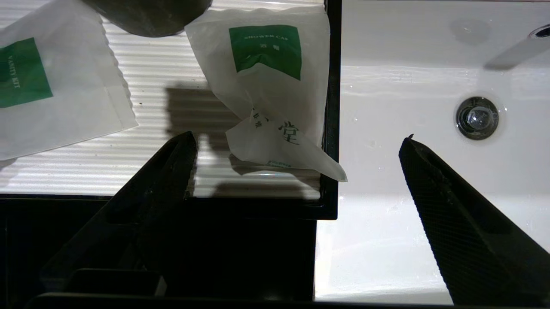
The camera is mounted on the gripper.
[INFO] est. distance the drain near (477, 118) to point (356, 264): 0.252 m
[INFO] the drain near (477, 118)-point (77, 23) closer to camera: point (77, 23)
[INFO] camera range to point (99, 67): 0.126 m
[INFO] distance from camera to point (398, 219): 0.350 m
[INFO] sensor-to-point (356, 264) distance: 0.338 m
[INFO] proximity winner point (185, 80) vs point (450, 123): point (185, 80)
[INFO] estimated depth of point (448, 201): 0.089 m
